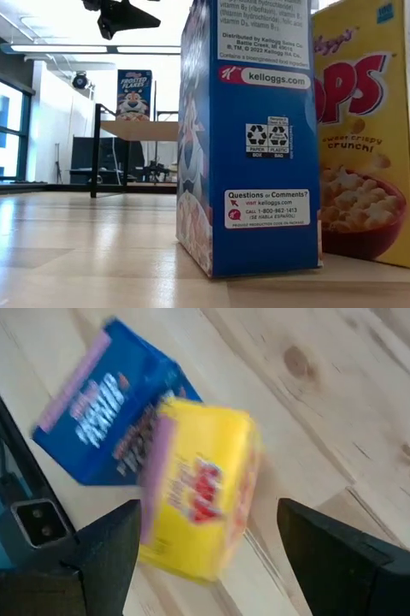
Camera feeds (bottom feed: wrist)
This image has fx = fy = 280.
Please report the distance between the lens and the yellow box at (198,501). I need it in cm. About 10.8cm.
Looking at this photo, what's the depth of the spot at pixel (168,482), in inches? That's 4.4in.
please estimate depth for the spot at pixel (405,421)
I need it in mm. Looks like 213mm.
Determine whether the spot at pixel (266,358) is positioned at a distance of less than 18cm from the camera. no
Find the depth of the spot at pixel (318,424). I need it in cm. Maybe 22.4cm.
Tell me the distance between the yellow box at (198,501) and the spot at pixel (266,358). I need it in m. Roughly 0.171m in a straight line.
